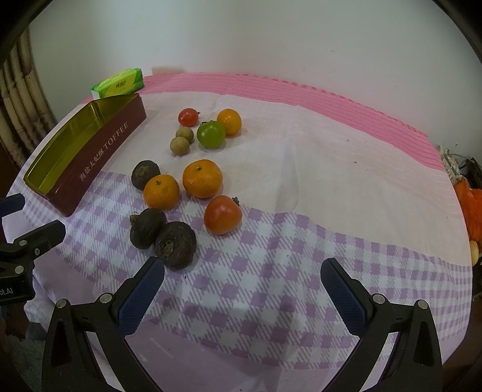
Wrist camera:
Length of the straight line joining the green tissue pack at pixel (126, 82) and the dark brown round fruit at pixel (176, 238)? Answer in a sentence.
The straight-line distance between the green tissue pack at pixel (126, 82) and the dark brown round fruit at pixel (176, 238) is 18 in.
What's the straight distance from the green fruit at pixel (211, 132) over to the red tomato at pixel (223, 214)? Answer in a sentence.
The real-world distance between the green fruit at pixel (211, 132) and the red tomato at pixel (223, 214) is approximately 5 in.
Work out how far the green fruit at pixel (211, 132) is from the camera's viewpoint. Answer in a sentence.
The z-distance from the camera to the green fruit at pixel (211, 132) is 9 in.
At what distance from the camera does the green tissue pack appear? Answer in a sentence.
The range from the camera to the green tissue pack is 13 in.
